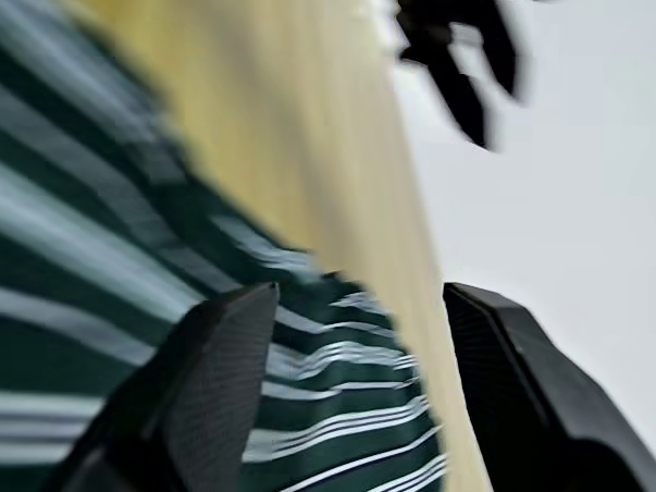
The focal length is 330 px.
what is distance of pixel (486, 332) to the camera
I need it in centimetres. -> Somewhere near 6.9 centimetres.
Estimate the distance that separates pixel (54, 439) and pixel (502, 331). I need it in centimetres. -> About 15.5 centimetres apart.
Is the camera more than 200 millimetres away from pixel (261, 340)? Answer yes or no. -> no
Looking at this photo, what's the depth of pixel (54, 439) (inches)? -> The camera is 4.6 inches from pixel (54, 439).
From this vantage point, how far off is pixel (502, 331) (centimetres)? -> It's roughly 6.5 centimetres from the lens.
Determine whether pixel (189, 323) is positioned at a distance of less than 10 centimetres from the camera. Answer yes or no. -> yes
